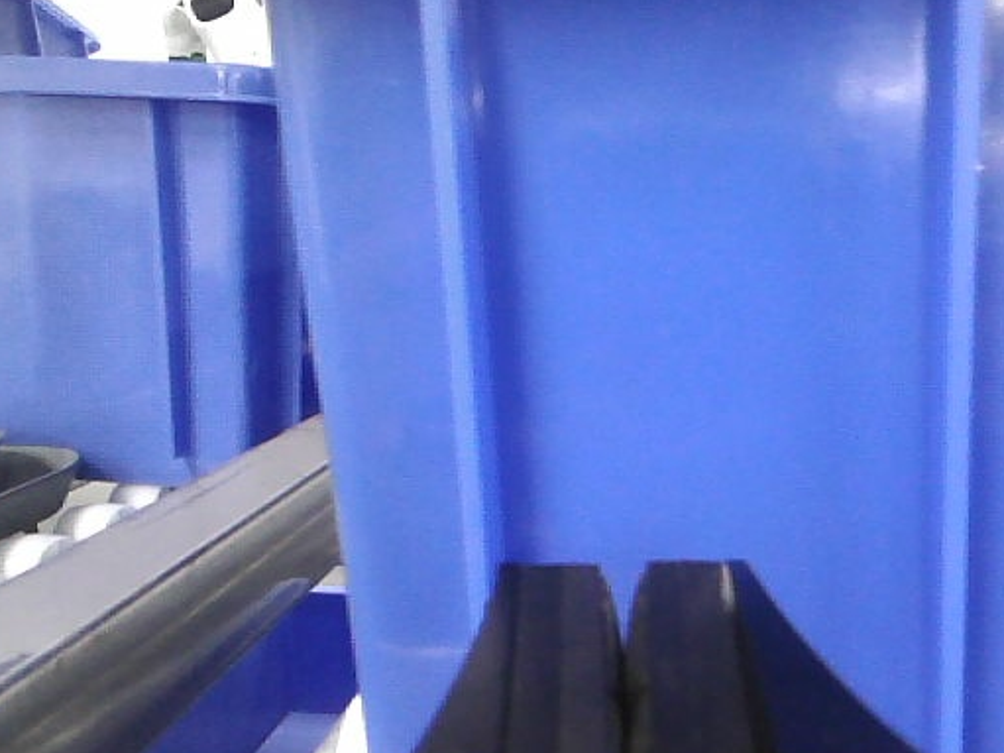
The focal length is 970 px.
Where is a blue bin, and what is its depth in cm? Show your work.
Location: (142, 288)
Edges: (140, 63), (140, 480)
Size in the image = 480 - 63 = 417 px
True size ≈ 17.4 cm
Depth = focal length · true size / size in the image = 970 · 17.4 / 417 = 40.5 cm
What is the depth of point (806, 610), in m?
0.16
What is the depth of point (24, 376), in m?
0.42
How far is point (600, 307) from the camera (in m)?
0.15
